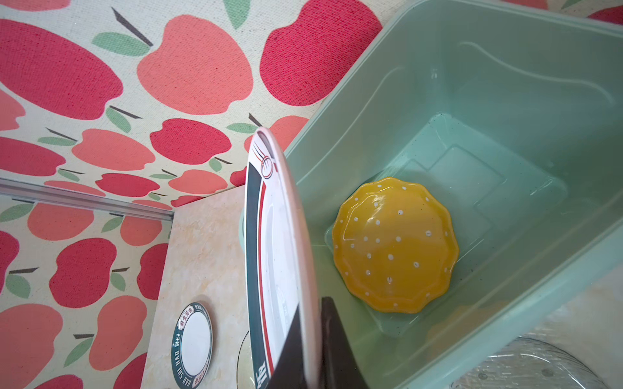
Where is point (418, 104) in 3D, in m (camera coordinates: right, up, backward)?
(0.167, 0.123, -0.350)

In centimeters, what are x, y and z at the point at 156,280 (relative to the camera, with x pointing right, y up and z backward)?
(-59.2, -33.1, -81.3)

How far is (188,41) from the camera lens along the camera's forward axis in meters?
0.285

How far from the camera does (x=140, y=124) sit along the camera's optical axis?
0.423 meters

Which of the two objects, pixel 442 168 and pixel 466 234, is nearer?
pixel 466 234

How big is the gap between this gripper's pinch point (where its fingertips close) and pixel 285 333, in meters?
0.063

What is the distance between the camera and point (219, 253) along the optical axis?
0.623 metres

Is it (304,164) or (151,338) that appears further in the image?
(151,338)

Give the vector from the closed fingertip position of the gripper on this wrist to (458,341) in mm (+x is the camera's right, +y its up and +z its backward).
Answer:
(97, -48, -52)

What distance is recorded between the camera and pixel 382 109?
12.54 inches

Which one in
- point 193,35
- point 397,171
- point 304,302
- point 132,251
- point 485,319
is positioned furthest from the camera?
point 132,251

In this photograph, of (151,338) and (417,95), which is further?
(151,338)

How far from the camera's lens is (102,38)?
28.0 cm

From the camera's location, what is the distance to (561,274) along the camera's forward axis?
12.5cm

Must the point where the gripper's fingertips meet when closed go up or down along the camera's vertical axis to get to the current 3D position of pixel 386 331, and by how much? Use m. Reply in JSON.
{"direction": "down", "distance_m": 0.161}

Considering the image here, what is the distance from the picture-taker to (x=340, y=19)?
0.268m

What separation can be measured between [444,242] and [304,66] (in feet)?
1.038

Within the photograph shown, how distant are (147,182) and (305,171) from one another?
57.5cm

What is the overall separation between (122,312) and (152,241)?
22.3cm

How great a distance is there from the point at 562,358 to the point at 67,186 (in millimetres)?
1078

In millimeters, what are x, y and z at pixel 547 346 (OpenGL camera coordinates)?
(263, -170, -245)

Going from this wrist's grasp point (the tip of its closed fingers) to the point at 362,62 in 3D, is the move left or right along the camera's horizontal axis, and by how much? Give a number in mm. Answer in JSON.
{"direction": "right", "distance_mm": 57}

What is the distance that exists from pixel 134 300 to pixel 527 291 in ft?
3.325

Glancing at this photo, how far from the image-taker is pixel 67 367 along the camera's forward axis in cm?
59.6

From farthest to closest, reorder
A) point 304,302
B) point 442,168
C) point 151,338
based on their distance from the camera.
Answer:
point 151,338
point 442,168
point 304,302

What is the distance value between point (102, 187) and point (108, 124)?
13.99 inches

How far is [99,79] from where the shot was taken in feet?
1.086
